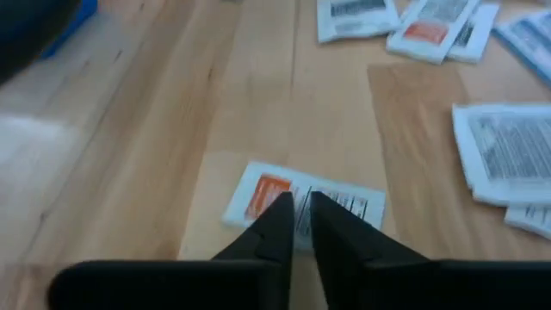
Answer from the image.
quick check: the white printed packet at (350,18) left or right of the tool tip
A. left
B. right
B. right
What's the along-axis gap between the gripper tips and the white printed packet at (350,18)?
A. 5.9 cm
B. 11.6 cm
B. 11.6 cm
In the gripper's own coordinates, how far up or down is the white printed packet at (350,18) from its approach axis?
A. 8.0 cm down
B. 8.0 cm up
B. 8.0 cm up
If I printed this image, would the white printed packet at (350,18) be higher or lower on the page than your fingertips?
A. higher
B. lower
A. higher
